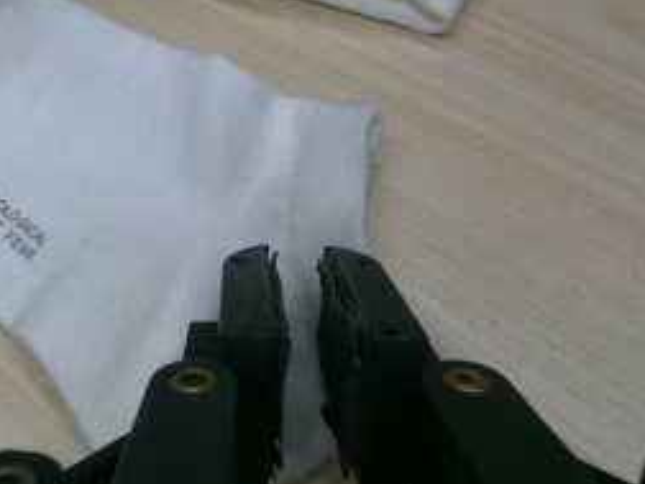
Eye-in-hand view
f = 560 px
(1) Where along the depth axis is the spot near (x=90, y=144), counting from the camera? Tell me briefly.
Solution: About 131mm from the camera.
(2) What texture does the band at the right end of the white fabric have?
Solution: ribbed
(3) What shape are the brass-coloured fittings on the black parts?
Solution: round, like rings
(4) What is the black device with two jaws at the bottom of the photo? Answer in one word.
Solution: gripper
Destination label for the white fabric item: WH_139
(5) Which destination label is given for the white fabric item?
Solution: WH_139
